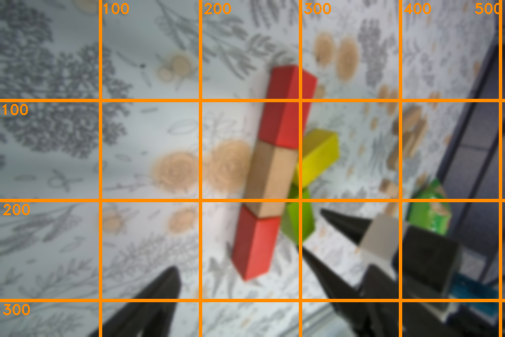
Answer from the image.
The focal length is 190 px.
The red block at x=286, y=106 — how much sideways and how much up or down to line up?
Right by 1 cm; up by 6 cm.
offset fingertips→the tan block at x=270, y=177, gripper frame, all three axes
Right by 0 cm; up by 1 cm; forward by 7 cm.
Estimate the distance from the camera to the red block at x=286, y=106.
15 cm.
